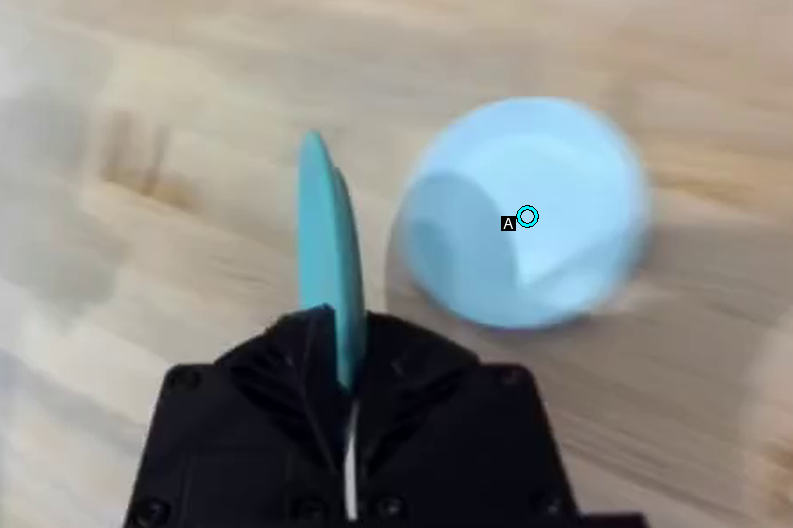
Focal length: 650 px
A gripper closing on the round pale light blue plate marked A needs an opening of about 4.6 inches.
